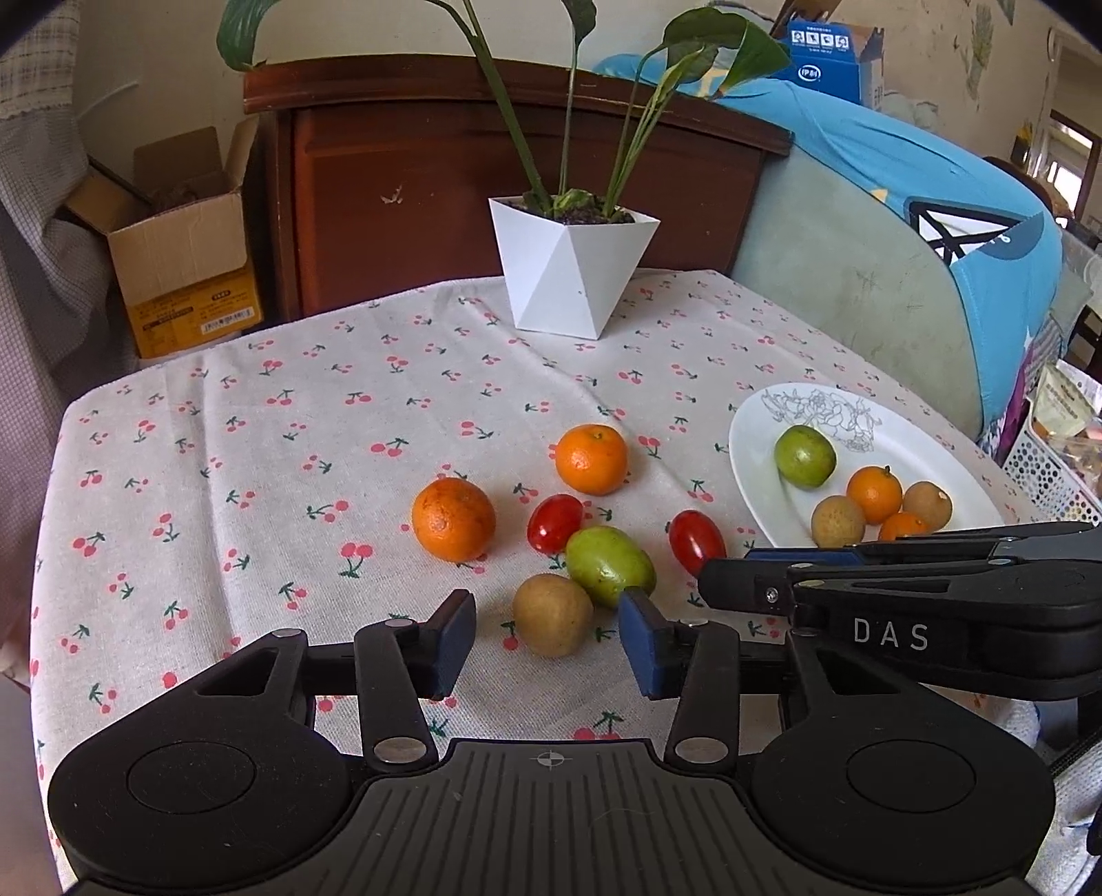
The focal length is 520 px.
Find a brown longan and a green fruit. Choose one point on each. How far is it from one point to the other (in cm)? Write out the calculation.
Brown longan: pixel (553, 614), depth ≈ 15.8 cm
Green fruit: pixel (610, 566), depth ≈ 17.4 cm
Difference in the image plane ≈ 2.3 cm
Depth difference = 17.4 - 15.8 = 1.6 cm
Distance = √(difference in the image plane² + depth difference²) = √(2.3² + 1.6²) = 2.8 cm
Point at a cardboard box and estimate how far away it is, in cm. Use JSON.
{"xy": [180, 256], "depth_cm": 31.6}
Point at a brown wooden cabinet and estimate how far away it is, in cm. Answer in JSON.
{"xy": [483, 173], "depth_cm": 31.3}
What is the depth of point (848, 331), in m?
0.445
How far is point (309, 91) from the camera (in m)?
0.204
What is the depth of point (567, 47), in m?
0.591
